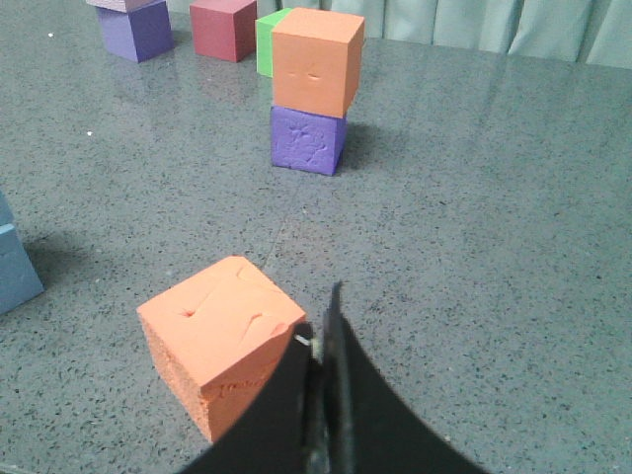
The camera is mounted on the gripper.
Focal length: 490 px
Q1. Estimate the depth separation of the spot at pixel <512, 125> relative to the orange cube at <222, 341>. In inches, please. Digits only. Don't guess: give "none" if it isn't shown.
A1. 11

Q2. How far is the spot at pixel <503, 159> from where the picture was taken in inches? Digits only.
A2. 19

Q3. Report the depth value at the spot at pixel <585, 361>. In inches, please. Digits only.
A3. 12

